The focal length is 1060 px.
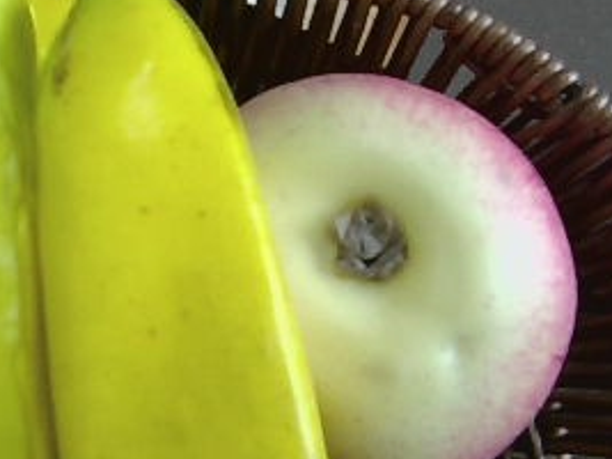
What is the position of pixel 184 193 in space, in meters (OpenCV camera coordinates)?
(-0.017, -0.005, 0.146)

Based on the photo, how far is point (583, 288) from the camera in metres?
0.236

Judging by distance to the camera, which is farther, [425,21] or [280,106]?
[425,21]

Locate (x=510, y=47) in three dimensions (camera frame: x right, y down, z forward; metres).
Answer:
(0.041, -0.037, 0.219)

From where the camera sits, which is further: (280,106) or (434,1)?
(434,1)

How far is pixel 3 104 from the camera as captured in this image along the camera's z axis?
0.156 meters

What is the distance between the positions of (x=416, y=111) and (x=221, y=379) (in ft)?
0.228

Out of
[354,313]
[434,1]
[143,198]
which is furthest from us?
[434,1]

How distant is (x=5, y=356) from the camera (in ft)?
0.488

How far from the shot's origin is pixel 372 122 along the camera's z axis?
0.187m

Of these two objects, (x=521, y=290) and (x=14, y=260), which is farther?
(x=521, y=290)

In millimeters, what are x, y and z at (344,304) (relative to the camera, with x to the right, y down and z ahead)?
(6, 12, 180)

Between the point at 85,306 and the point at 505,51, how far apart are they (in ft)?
0.370

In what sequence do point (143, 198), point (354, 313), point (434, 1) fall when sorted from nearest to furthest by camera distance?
point (143, 198)
point (354, 313)
point (434, 1)

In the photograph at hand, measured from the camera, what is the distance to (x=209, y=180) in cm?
14.7

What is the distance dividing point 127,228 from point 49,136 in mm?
20

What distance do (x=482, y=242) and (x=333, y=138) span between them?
0.031m

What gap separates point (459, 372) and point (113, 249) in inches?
2.62

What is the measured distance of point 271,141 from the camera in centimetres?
18.9

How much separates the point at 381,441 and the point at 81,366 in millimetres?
60

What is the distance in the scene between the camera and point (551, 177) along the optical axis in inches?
9.02

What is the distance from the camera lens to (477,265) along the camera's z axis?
0.181 m

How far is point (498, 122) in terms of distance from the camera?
0.755 feet
